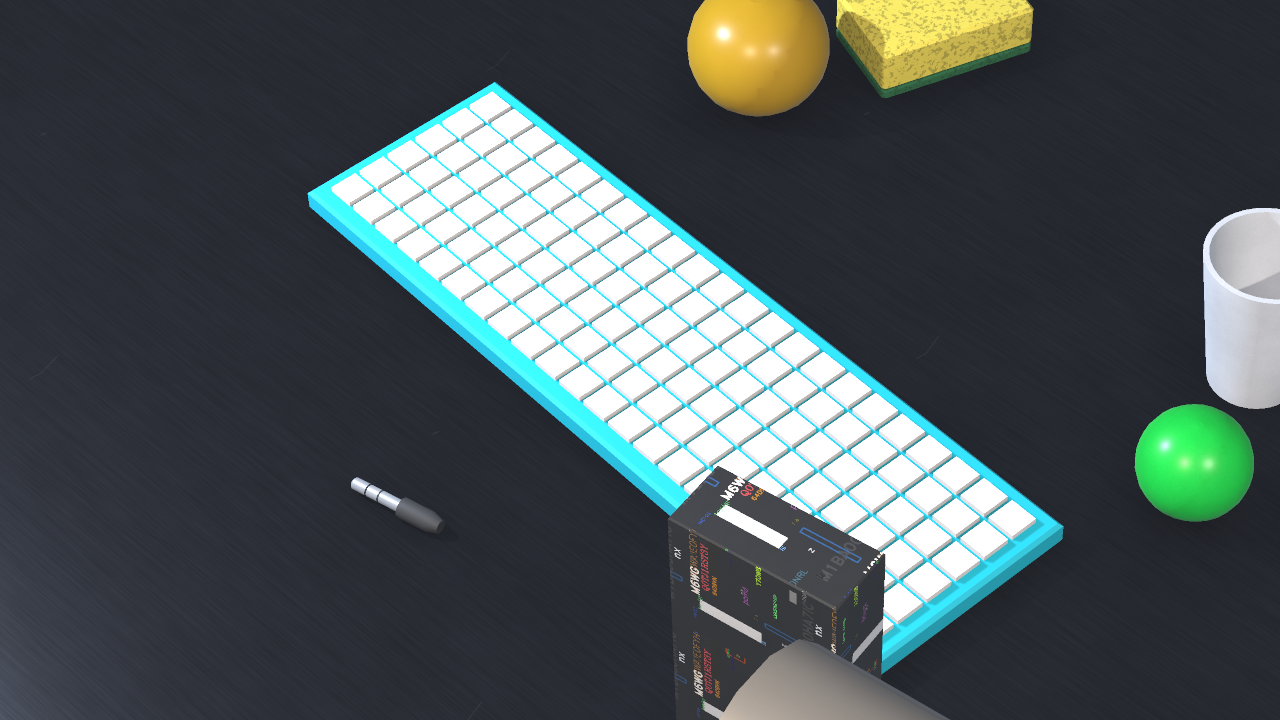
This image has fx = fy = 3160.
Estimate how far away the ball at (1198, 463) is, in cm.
150.0
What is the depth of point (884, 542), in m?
1.512
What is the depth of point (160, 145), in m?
1.743
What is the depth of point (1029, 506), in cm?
152.8
